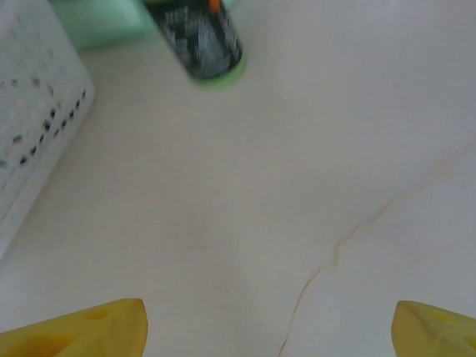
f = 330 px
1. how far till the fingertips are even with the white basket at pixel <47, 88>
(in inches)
about 7.1 inches
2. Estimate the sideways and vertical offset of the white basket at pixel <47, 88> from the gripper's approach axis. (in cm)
left: 16.5 centimetres, then up: 3.7 centimetres
